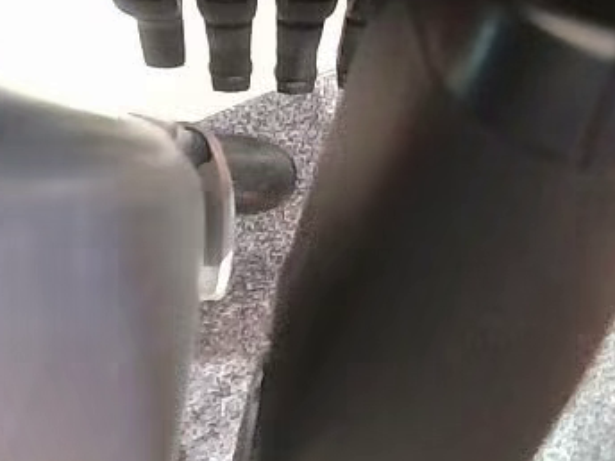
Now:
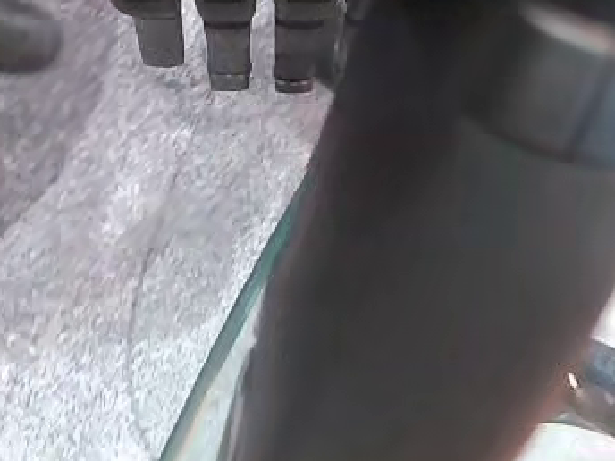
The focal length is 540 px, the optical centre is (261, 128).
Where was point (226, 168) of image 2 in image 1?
hidden
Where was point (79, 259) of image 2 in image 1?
hidden
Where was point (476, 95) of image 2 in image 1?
on the gripper
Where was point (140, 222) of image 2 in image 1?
hidden
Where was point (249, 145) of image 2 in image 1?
hidden
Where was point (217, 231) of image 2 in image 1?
hidden
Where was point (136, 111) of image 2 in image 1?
hidden
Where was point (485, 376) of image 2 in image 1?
on the gripper
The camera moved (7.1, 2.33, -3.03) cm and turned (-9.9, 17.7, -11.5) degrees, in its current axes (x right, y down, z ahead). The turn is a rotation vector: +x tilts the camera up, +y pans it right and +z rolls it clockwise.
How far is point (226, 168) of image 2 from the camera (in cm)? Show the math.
Same point in image 1: hidden, so can't triangulate
Depth by eye ≈ 61.0 cm
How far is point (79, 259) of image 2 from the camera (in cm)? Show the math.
Same point in image 1: hidden, so can't triangulate
Depth by eye ≈ 56.5 cm
